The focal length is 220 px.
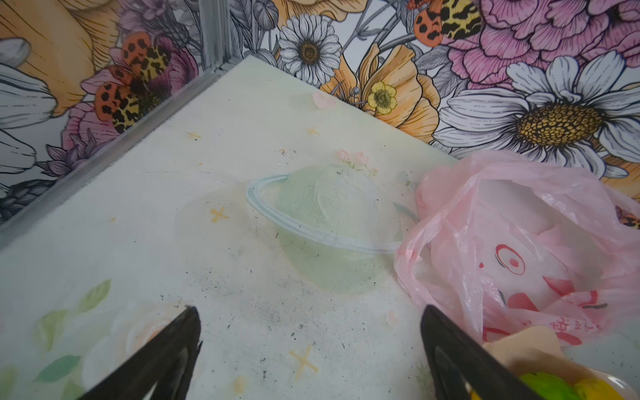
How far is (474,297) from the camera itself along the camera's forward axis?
249mm

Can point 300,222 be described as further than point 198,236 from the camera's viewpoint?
Yes

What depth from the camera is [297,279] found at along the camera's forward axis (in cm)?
27.4

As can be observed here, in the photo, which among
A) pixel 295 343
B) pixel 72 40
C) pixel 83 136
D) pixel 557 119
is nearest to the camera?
pixel 295 343

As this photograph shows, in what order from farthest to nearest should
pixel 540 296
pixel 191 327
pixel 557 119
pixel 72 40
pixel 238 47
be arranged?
1. pixel 238 47
2. pixel 557 119
3. pixel 540 296
4. pixel 72 40
5. pixel 191 327

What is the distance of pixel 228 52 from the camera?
490 mm

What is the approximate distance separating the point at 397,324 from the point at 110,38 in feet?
1.649

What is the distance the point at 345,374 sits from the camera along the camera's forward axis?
236 mm

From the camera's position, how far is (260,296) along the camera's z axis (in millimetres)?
254

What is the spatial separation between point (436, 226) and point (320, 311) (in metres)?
0.163

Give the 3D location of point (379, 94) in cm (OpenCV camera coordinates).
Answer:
(13.5, -18.4, 45.0)

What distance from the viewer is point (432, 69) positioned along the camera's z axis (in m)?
0.388

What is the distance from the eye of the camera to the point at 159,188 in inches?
11.44

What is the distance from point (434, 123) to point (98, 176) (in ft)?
1.809

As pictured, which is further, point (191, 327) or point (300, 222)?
point (300, 222)

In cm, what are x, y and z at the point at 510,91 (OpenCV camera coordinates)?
(32.8, -15.5, 37.0)

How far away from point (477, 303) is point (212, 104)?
1.509 ft

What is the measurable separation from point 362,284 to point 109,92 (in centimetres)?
43.2

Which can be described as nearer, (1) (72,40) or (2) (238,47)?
(1) (72,40)

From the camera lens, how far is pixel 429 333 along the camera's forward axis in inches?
3.38

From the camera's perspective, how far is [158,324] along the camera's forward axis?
0.220 m

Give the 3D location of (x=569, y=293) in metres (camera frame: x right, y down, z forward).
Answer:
(0.417, 0.153, 0.364)

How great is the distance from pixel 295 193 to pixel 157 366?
27.7 cm
